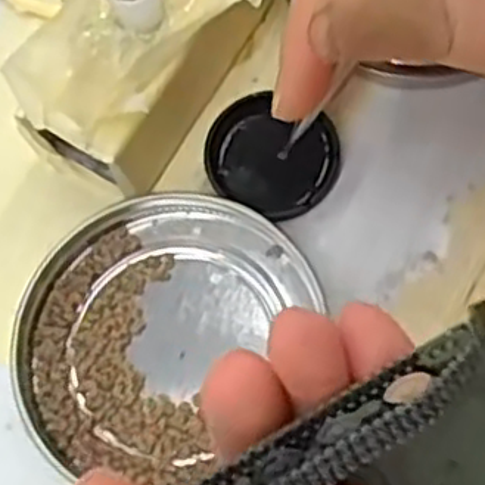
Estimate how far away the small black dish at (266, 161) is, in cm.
25.4
